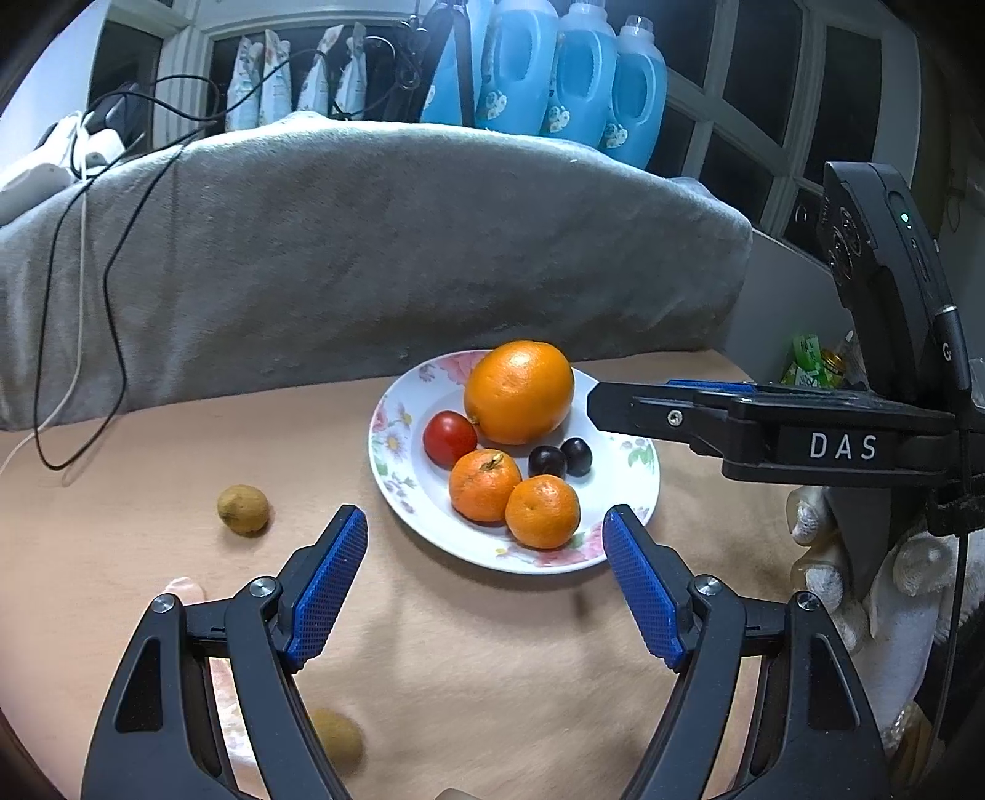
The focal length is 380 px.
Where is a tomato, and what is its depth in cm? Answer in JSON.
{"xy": [450, 437], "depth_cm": 22.2}
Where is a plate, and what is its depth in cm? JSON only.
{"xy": [394, 487], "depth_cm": 18.9}
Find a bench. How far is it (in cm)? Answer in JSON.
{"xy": [185, 444], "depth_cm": 20.4}
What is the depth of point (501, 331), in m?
0.308
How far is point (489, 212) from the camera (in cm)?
23.1
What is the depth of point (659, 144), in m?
0.978
